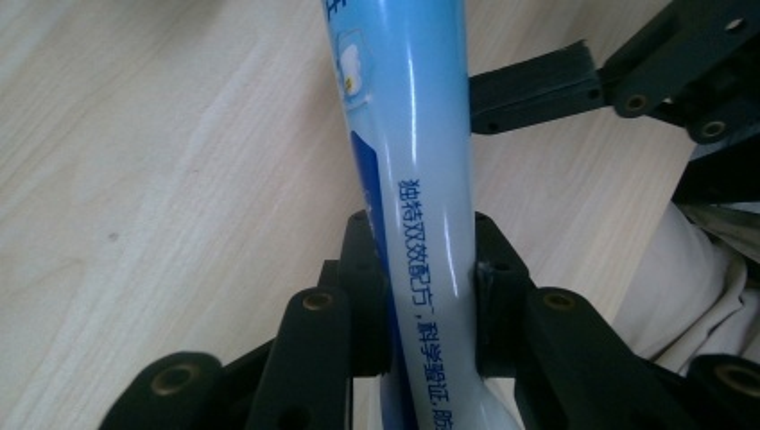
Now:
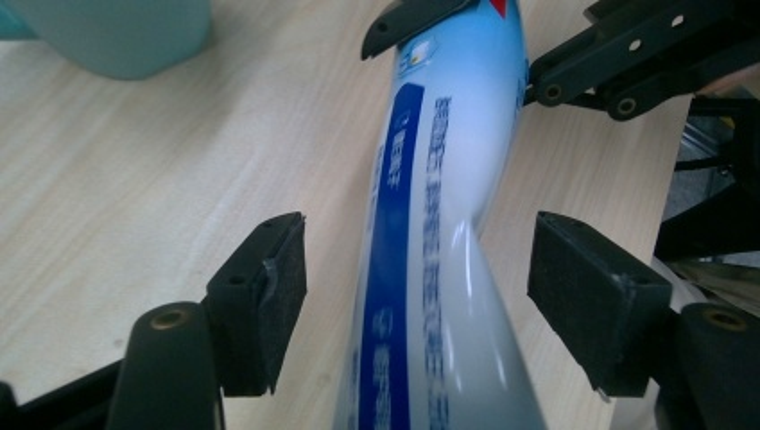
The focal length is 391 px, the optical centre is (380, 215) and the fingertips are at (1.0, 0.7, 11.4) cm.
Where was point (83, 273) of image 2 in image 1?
[71, 161]
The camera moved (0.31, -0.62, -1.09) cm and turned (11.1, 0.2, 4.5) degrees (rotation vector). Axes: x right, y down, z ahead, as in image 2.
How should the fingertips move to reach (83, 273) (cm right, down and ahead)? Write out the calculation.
In image 1: (71, 161)
Lens distortion: small
With the camera's turn undone = (71, 161) rotated by (-11.1, -0.2, -4.5) degrees = (69, 261)
Parallax in x = 69 - 83 = -14 px
Pixels from centre = 69 - 380 = -311 px
Depth = (focal length * move right - pixels from centre * move ahead) / parallax = (391 * 0.31 - (-311) * (-1.09)) / (-14) = (121.21 - 338.99) / (-14) = -217.78 / (-14) = 15.6 cm
Right of the camera ~ -12.0 cm
Down from the camera ~ 2.3 cm
From the fingertips = (right, down, depth) - fingertips = (-12.0, 2.3, 15.6) - (1.0, 0.7, 11.4) = (-13.0, 1.6, 4.2) cm
Between the fingers? no
